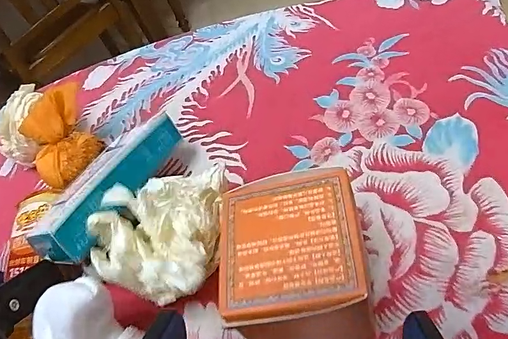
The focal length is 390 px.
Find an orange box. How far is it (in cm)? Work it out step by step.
Position in the image: (293, 245)
Edges: (220, 272), (364, 254)
Size in pixels = √((364 - 220)² + (272 - 254)²) = 145 px
Physical size ≈ 4.4 cm
Distance = focal length · physical size / size in pixels = 390 · 4.4 / 145 = 11.8 cm
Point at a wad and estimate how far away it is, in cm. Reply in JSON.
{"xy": [160, 231], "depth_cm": 14.9}
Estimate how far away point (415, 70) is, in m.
0.219
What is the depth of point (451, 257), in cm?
15.0
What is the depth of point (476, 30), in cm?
23.0
